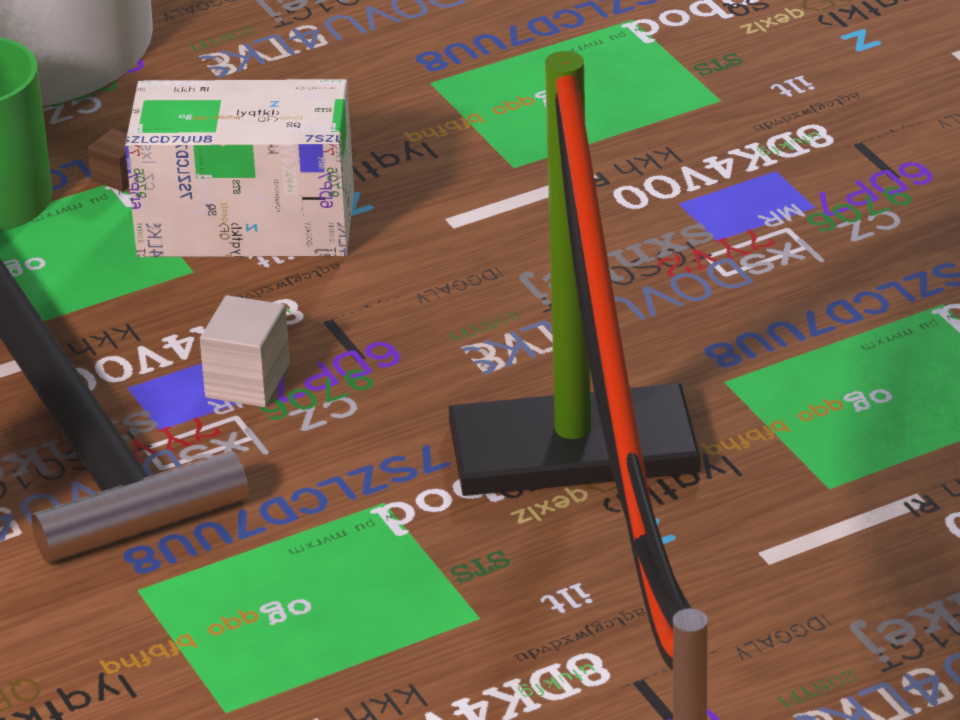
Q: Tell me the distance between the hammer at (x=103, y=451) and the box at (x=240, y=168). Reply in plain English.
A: Estimated: 22cm.
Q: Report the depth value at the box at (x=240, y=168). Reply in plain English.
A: 215cm or so.
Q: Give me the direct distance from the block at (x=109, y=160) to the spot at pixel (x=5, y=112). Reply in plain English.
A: The distance is about 9cm.
